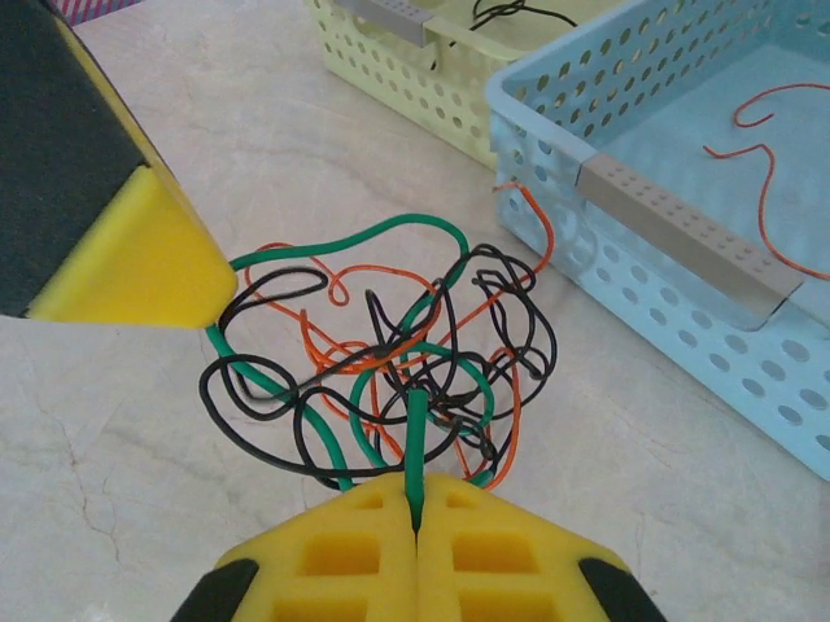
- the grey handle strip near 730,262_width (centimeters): 1.7
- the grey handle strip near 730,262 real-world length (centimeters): 7.8
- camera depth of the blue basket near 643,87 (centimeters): 29.8
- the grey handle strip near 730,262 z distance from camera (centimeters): 15.6
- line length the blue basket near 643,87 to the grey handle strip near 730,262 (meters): 0.189
